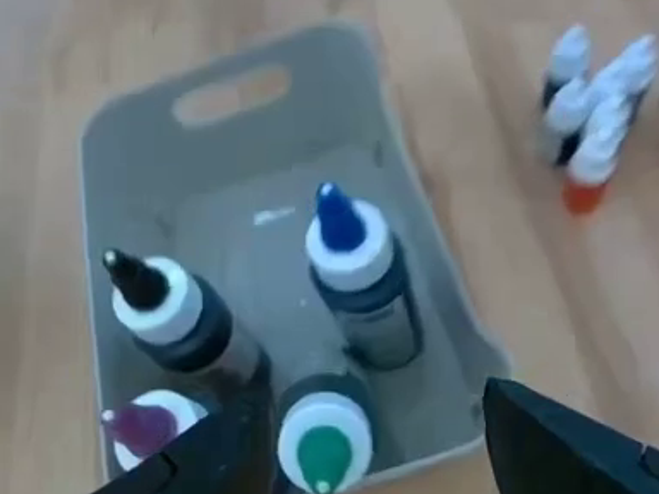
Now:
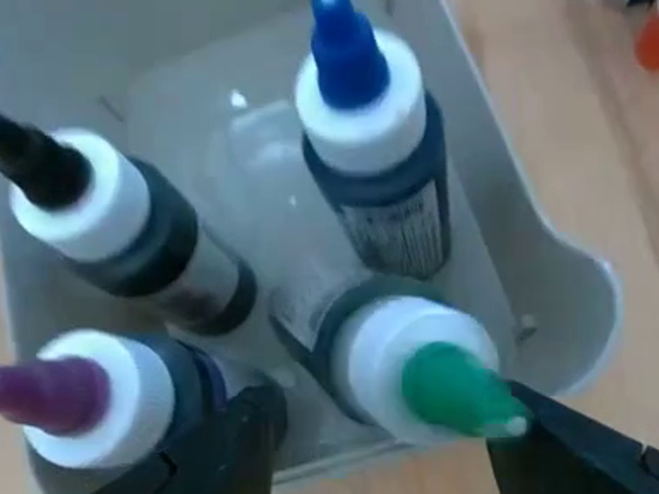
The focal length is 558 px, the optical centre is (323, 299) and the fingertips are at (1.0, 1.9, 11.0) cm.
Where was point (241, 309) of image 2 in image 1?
[259, 386]
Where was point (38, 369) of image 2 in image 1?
[139, 411]
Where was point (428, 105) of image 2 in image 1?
[395, 247]
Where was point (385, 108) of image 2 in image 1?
[363, 251]
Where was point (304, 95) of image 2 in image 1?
[311, 240]
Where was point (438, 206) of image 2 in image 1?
[407, 313]
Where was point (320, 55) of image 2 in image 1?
[322, 219]
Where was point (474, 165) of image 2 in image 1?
[437, 283]
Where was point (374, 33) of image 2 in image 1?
[356, 205]
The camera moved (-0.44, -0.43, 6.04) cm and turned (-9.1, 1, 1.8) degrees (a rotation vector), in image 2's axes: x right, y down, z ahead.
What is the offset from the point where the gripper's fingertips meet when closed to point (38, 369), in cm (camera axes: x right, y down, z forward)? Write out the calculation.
Same point in image 1: (139, 411)
Lens distortion: small
Without the rotation = (139, 411) rotated by (9.1, -1, -1.8) degrees = (134, 327)
Shift in x = 134 - 38 = 96 px
Pixels from centre = 134 - 323 = -189 px
Depth = (focal length * move right - pixels from centre * move ahead) / shift = (558 * (-0.44) - (-189) * 6.04) / 96 = (-245.52 - (-1141.56)) / 96 = 896.04 / 96 = 9.3 cm
Right of the camera = (x - centre x) * depth / focal length = (38 - 323) * 9.3 / 558 = -4.8 cm
Down from the camera = (y - centre y) * depth / focal length = (369 - 299) * 9.3 / 558 = 1.2 cm
Offset = (right, down, depth) - fingertips = (-4.8, 1.2, 9.3) - (1.0, 1.9, 11.0) = (-5.8, -0.7, -1.7) cm
Would the fingertips close on that exact spot? no
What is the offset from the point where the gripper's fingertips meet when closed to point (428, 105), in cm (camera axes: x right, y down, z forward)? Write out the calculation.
Same point in image 1: (395, 247)
Lens distortion: small
Without the rotation = (395, 247) rotated by (9.1, -1, -1.8) degrees = (384, 154)
Shift in y = 154 - 105 = 49 px
Pixels from centre = 154 - 299 = -145 px
Depth = (focal length * move down - pixels from centre * move ahead) / shift = (558 * (-0.43) - (-145) * 6.04) / 49 = (-239.94 - (-875.8)) / 49 = 635.86 / 49 = 13.0 cm
Right of the camera = (x - centre x) * depth / focal length = (428 - 323) * 13.0 / 558 = 2.4 cm
Down from the camera = (y - centre y) * depth / focal length = (105 - 299) * 13.0 / 558 = -4.5 cm
Offset = (right, down, depth) - fingertips = (2.4, -4.5, 13.0) - (1.0, 1.9, 11.0) = (1.4, -6.4, 2.0) cm
Would the fingertips close on that exact spot? no
